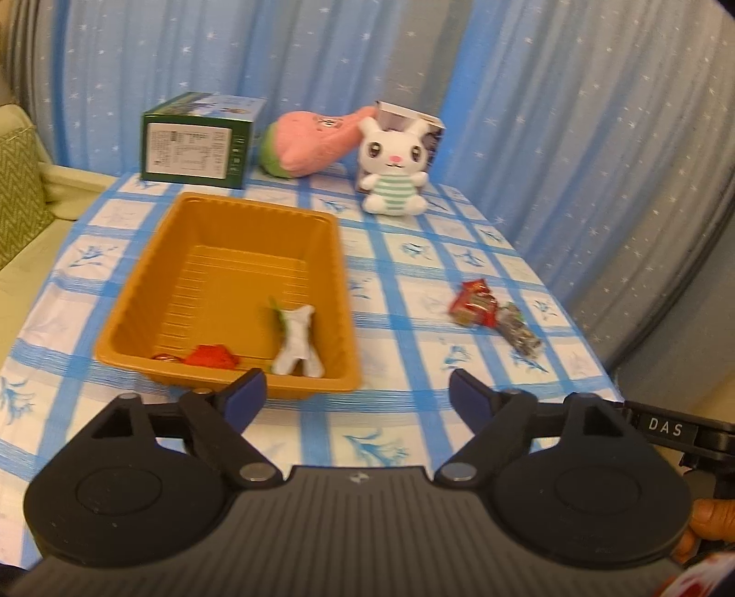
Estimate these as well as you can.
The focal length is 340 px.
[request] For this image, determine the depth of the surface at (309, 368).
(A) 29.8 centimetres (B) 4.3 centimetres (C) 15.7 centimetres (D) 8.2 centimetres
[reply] (A)
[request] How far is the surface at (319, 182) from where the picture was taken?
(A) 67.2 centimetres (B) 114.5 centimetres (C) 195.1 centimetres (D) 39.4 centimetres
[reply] (A)
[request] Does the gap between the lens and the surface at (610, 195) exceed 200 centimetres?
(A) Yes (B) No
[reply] (B)
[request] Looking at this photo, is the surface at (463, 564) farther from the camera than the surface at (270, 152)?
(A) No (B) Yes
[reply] (A)
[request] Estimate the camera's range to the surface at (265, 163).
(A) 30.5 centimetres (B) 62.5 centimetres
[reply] (B)
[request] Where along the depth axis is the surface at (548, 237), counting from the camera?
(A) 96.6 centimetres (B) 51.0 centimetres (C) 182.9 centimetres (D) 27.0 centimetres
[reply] (A)
